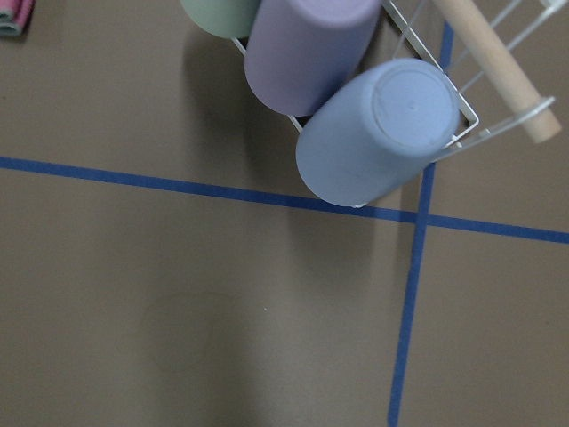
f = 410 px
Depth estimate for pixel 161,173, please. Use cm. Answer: Pixel 161,173 sits 36.5 centimetres from the camera.
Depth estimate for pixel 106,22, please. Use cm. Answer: Pixel 106,22 sits 35.9 centimetres from the camera.
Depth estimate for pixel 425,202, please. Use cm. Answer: Pixel 425,202 sits 37.7 centimetres from the camera.
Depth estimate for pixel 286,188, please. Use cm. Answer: Pixel 286,188 sits 37.1 centimetres from the camera.
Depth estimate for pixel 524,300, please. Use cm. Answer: Pixel 524,300 sits 38.4 centimetres from the camera.
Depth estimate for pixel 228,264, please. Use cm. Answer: Pixel 228,264 sits 37.1 centimetres from the camera.
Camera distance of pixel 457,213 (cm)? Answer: The depth of pixel 457,213 is 37.8 centimetres.
